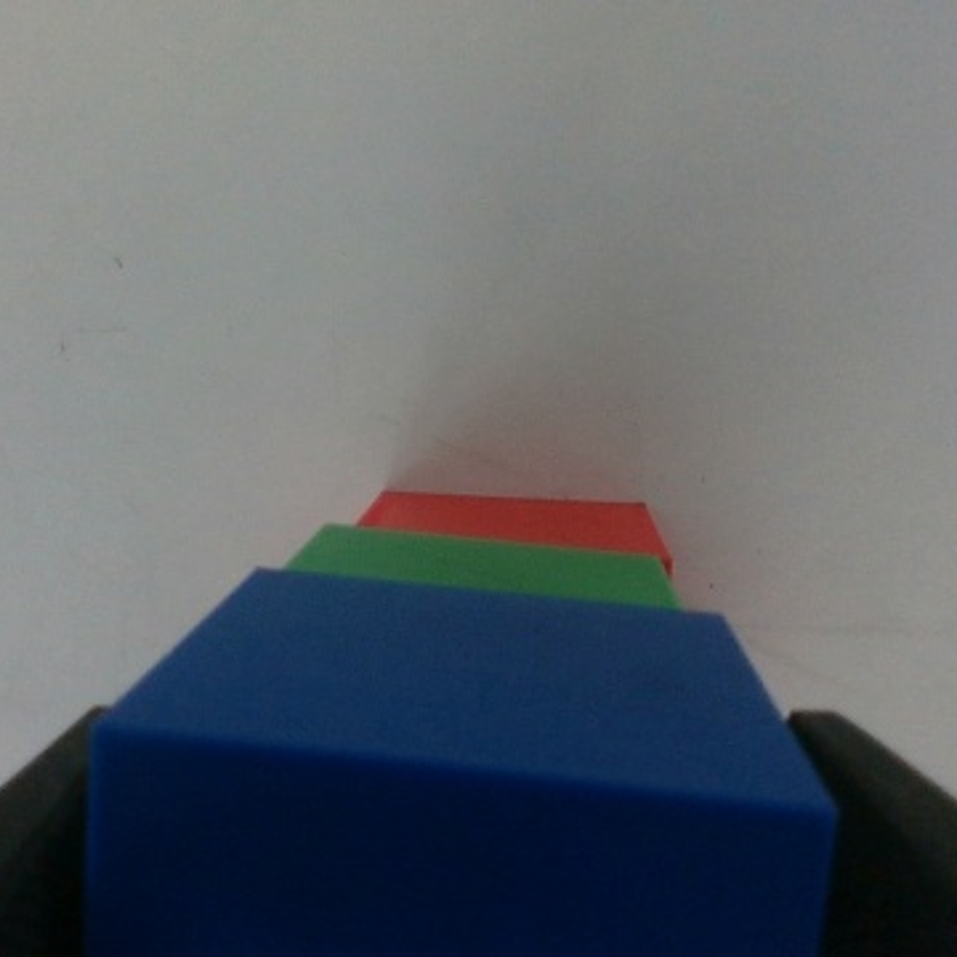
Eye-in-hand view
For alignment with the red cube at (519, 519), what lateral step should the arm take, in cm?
Roughly 1.6 cm right.
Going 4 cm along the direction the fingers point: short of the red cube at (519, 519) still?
Yep
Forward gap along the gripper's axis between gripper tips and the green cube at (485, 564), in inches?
2.3 in more.
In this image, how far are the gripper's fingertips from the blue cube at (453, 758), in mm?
It measures 34 mm.
